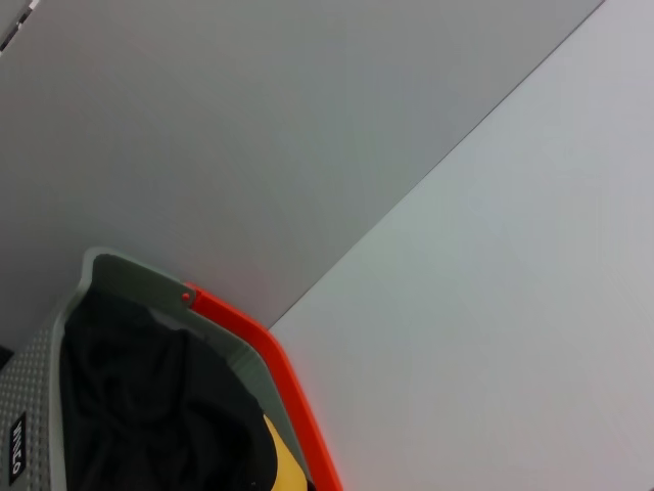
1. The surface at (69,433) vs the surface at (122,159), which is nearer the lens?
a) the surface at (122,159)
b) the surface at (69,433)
b
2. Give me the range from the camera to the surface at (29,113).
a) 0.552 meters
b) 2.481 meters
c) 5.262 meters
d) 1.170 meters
a
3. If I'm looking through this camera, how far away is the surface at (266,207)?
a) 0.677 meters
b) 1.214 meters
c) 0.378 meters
a
